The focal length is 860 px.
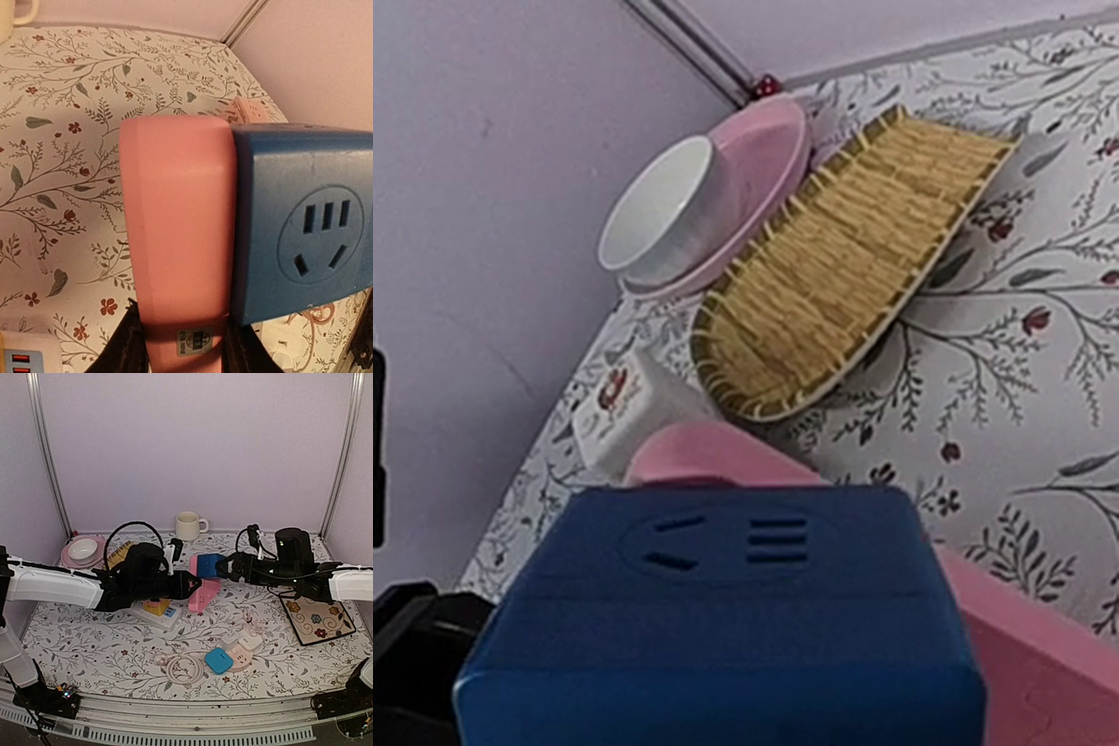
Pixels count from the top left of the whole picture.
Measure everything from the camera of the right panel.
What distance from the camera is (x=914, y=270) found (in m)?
0.409

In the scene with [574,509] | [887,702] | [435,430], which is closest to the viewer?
[887,702]

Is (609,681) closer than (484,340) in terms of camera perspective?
Yes

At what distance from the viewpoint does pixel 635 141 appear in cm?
80.5

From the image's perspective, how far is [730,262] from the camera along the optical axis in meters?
0.543

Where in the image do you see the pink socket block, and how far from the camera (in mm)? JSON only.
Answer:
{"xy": [1067, 727], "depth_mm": 144}

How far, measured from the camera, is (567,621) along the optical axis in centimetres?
9.5

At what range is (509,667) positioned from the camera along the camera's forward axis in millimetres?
86

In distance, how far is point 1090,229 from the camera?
389mm

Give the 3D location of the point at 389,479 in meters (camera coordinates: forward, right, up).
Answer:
(0.702, -0.313, -0.086)

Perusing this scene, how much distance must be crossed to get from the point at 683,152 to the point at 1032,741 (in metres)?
0.546

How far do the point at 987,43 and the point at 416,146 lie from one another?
0.469 meters

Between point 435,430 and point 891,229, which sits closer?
point 891,229

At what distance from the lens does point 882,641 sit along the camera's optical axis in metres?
0.087

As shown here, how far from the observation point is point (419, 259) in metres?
0.702

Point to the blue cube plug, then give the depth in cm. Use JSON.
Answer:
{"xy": [715, 739], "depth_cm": 8.3}

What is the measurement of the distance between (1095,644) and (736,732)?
10.1cm

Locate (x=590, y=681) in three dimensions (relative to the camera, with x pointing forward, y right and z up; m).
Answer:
(0.084, -0.017, -0.032)
